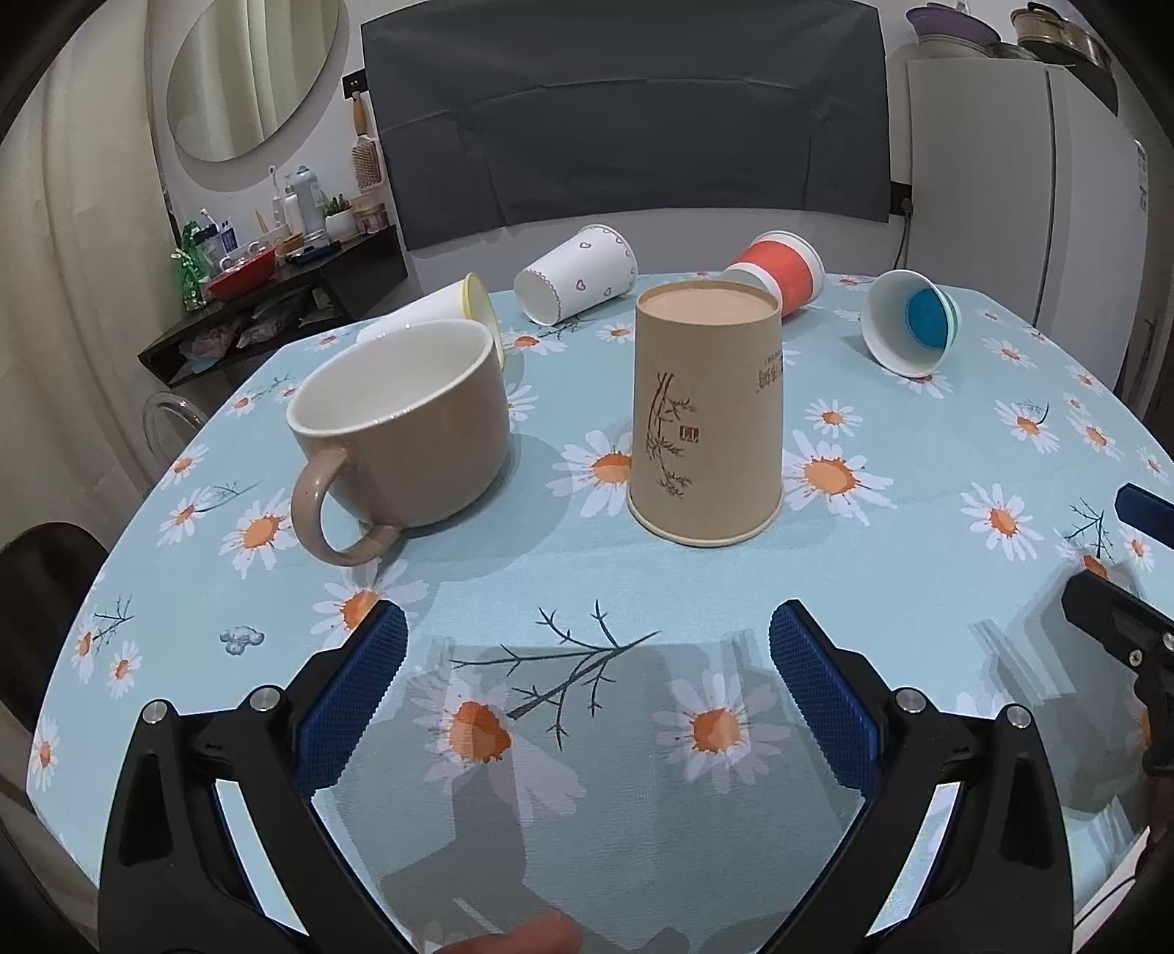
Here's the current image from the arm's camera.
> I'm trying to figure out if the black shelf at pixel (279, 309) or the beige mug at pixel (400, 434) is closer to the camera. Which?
the beige mug
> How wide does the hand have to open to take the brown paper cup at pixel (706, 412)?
0.056 metres
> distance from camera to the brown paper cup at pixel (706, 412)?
0.145 metres
